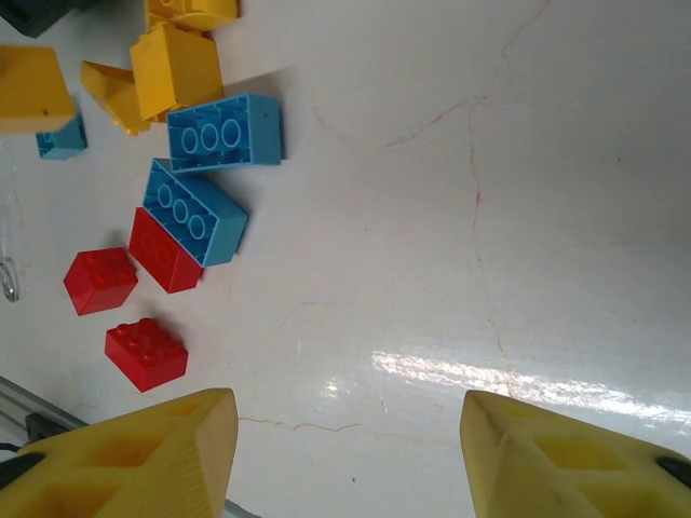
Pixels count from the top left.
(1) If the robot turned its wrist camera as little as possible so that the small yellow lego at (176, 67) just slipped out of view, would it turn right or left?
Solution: right
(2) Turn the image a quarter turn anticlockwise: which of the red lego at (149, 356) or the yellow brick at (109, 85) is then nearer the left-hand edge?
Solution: the yellow brick
